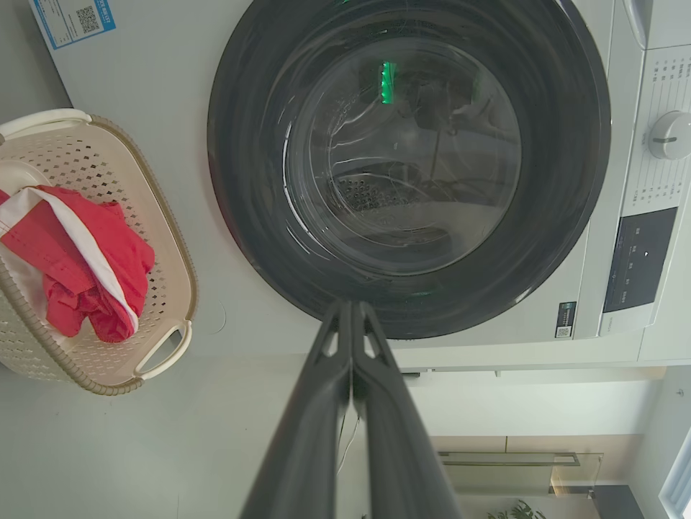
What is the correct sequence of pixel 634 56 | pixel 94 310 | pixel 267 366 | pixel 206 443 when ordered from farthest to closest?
pixel 267 366
pixel 206 443
pixel 94 310
pixel 634 56

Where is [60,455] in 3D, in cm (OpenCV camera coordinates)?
(-34.9, 24.0, 43.2)

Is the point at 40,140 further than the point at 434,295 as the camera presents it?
No

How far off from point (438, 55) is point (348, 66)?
0.105 metres

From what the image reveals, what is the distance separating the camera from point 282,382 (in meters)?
1.141

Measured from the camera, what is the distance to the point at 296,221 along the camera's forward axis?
47.9 centimetres

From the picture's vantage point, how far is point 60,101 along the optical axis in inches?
18.91

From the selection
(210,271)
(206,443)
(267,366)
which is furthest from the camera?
(267,366)

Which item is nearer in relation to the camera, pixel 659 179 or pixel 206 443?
pixel 659 179

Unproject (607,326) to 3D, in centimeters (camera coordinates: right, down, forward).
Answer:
(36.6, 9.5, 47.8)

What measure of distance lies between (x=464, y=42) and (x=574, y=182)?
19.8 centimetres

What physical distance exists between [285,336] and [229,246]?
17.4cm

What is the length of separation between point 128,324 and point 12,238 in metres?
0.145

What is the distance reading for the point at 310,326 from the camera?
56.2 cm

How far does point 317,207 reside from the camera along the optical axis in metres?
0.497

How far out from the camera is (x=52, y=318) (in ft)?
1.210

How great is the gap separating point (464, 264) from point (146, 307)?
434 mm

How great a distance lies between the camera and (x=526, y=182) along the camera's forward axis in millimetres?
416

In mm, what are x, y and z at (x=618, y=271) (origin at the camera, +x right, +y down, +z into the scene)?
(351, 16, 438)

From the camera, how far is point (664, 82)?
1.116ft

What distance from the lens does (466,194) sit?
46.4 centimetres

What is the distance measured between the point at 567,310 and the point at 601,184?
18.1 cm

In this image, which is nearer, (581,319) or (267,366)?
(581,319)
